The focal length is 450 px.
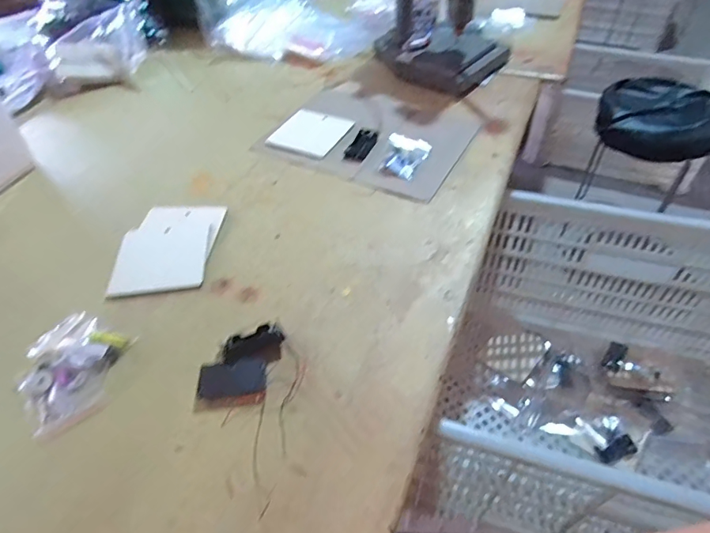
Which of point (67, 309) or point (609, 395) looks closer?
point (67, 309)

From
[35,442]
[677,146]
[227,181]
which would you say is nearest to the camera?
[35,442]

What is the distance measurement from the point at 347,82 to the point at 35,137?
0.510 m

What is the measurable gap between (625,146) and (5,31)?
1491 millimetres

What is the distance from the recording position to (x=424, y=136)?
2.124 feet

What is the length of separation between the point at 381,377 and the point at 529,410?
49.4 cm

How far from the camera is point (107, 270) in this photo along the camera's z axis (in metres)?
0.505

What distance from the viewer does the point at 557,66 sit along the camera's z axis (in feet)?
2.636

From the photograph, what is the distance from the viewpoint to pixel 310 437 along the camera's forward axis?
0.368 m

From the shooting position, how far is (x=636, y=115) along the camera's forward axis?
46.41 inches

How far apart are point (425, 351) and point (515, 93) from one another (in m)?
0.512

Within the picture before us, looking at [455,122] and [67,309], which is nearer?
[67,309]

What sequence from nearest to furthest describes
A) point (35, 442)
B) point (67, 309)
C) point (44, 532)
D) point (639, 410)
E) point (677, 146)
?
point (44, 532) → point (35, 442) → point (67, 309) → point (639, 410) → point (677, 146)

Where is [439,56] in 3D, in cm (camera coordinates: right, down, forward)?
(14.4, -35.8, 76.8)

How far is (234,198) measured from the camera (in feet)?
1.908

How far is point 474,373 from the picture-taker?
854 mm

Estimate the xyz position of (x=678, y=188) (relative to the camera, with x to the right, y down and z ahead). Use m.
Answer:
(1.236, -0.297, 1.719)

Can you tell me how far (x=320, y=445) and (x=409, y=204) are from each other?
1.023 ft

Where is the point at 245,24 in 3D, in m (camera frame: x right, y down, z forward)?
(-0.223, -0.493, 0.919)

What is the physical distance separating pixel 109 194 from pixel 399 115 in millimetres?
430

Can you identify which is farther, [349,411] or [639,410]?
[639,410]

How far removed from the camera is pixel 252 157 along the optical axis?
2.127ft

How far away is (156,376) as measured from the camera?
409mm
